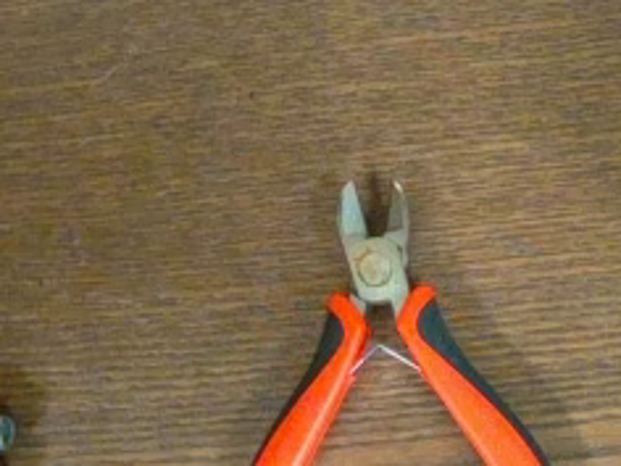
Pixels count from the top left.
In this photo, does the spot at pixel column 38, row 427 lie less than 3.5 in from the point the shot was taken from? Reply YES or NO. NO
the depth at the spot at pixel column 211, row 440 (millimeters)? 205 mm, roughly.
